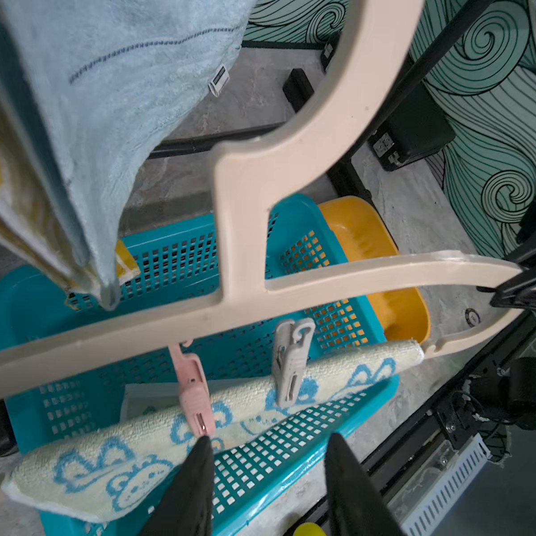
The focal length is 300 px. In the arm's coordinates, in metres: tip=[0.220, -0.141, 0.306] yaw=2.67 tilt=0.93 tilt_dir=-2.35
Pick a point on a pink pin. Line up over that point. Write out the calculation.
Pink pin: at (192, 390)
Spot straight below the gripper: (175, 418)
Error right in the image ≈ -0.015 m, ignoring height (the point only appears right of the landing spot because of the viewpoint)
Error up in the image ≈ 0.018 m
Image right, in the arm's axes = (cos(yaw), sin(yaw)) = (cos(2.67), sin(2.67)) = (-0.891, 0.454)
Image up, in the arm's axes = (-sin(yaw), cos(yaw)) = (-0.454, -0.891)
Move = error right × image right + error up × image up = -0.015 × (-0.891, 0.454) + 0.018 × (-0.454, -0.891) = (0.005, -0.023) m
New position = tip + move = (0.220, -0.141) + (0.005, -0.023) = (0.225, -0.164) m
Length of the move = √(0.005² + (-0.023)²) = 0.024 m
Lined up before the move (within 0.02 m)? 0.024 ≥ 0.02, so no
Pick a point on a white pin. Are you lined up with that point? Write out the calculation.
White pin: at (289, 362)
Spot straight below the gripper: (175, 418)
Error right in the image ≈ 0.036 m
Error up in the image ≈ 0.033 m
Image right, in the arm's axes = (cos(yaw), sin(yaw)) = (cos(2.67), sin(2.67)) = (-0.891, 0.454)
Image up, in the arm's axes = (-sin(yaw), cos(yaw)) = (-0.454, -0.891)
Move = error right × image right + error up × image up = 0.036 × (-0.891, 0.454) + 0.033 × (-0.454, -0.891) = (-0.047, -0.013) m
New position = tip + move = (0.220, -0.141) + (-0.047, -0.013) = (0.173, -0.154) m
Length of the move = √((-0.047)² + (-0.013)²) = 0.049 m
Lined up (within 0.02 m)? 0.049 ≥ 0.02, so no
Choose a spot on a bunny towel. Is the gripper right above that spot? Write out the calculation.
Bunny towel: at (106, 464)
Spot straight below the gripper: (175, 418)
Error right in the image ≈ -0.054 m
Error up in the image ≈ -0.017 m
Image right, in the arm's axes = (cos(yaw), sin(yaw)) = (cos(2.67), sin(2.67)) = (-0.891, 0.454)
Image up, in the arm's axes = (-sin(yaw), cos(yaw)) = (-0.454, -0.891)
Move = error right × image right + error up × image up = -0.054 × (-0.891, 0.454) + (-0.017) × (-0.454, -0.891) = (0.056, -0.009) m
New position = tip + move = (0.220, -0.141) + (0.056, -0.009) = (0.276, -0.150) m
Length of the move = √(0.056² + (-0.009)²) = 0.057 m
Lined up (within 0.02 m)? 0.057 ≥ 0.02, so no
